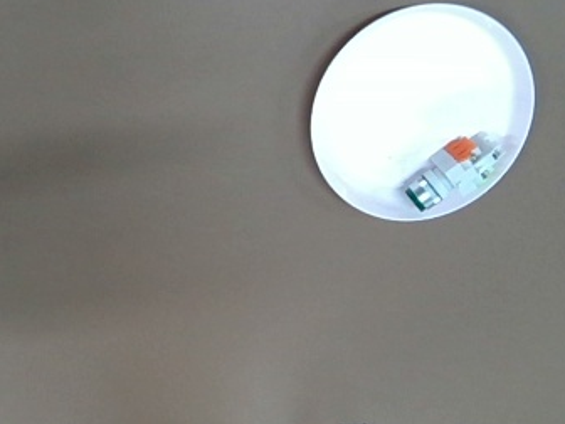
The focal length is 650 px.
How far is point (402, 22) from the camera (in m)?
0.516
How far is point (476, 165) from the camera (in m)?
0.533
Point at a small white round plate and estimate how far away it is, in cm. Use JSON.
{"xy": [429, 74], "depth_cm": 53.5}
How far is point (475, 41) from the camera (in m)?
0.523
